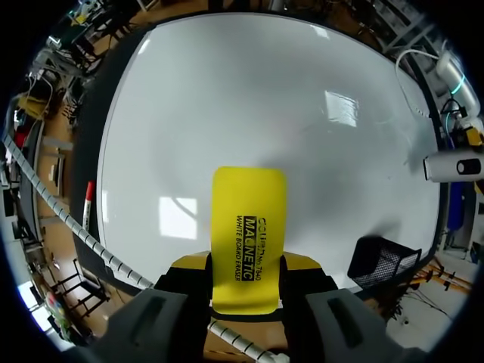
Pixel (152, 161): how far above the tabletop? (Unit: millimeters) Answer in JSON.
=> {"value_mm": 0}
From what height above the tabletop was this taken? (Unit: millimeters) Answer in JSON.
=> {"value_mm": 197}
